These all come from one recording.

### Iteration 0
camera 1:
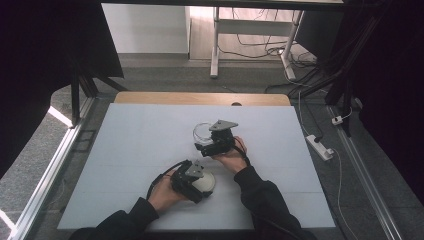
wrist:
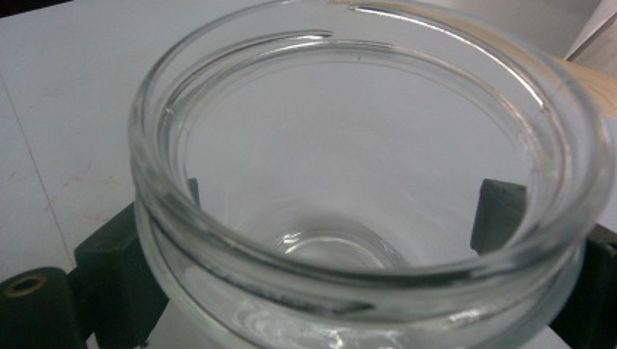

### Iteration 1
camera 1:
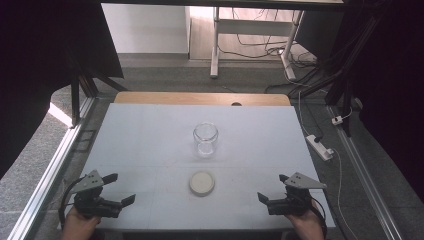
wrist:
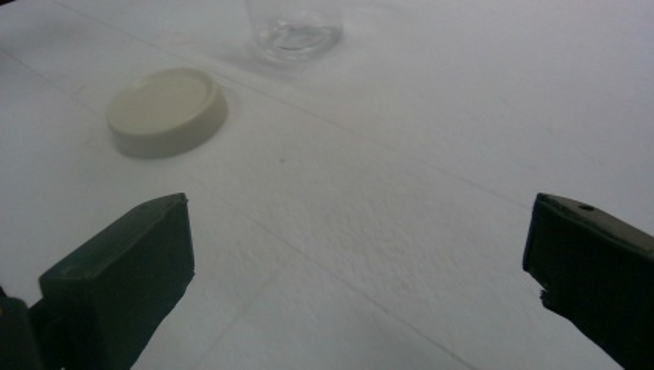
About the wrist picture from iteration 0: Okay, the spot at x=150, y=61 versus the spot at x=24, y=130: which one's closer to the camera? The spot at x=24, y=130.
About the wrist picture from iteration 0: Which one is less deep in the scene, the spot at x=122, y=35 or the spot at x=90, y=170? The spot at x=90, y=170, I think.
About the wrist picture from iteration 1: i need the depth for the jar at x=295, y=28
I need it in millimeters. Around 340 mm.
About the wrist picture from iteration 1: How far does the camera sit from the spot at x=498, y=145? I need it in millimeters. 217 mm or so.
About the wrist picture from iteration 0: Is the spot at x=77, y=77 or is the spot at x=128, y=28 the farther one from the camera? That's the spot at x=128, y=28.
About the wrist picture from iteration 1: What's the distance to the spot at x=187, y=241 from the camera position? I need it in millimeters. About 82 mm.
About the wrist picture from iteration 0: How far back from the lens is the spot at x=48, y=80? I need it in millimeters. Its depth is about 239 mm.
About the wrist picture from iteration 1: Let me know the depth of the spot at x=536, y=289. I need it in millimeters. It's about 158 mm away.
